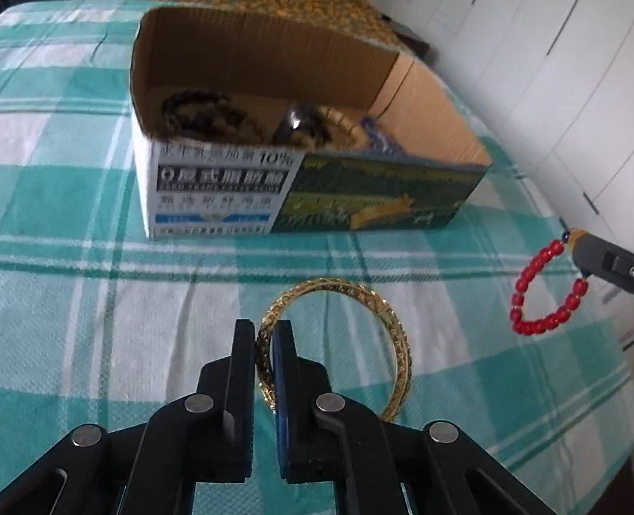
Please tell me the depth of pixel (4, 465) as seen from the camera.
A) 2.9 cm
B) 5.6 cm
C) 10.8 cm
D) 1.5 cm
C)
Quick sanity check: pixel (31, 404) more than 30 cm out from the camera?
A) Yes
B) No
B)
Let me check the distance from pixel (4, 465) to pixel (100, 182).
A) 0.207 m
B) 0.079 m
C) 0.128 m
A)
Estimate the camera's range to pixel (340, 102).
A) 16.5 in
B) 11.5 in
A)
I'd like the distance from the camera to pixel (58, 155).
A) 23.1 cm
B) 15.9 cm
A)
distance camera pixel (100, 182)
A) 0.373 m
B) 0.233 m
B)
